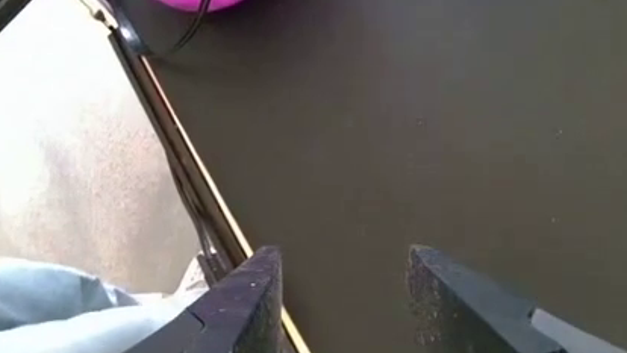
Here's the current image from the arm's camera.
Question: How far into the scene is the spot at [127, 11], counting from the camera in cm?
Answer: approx. 48.1 centimetres

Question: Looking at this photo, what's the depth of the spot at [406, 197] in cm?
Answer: approx. 36.2 centimetres

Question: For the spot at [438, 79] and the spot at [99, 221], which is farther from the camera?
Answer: the spot at [99, 221]

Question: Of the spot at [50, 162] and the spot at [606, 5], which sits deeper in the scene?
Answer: the spot at [50, 162]

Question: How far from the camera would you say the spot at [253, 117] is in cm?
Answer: approx. 41.5 centimetres

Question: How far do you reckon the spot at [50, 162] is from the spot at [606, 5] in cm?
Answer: approx. 164.2 centimetres

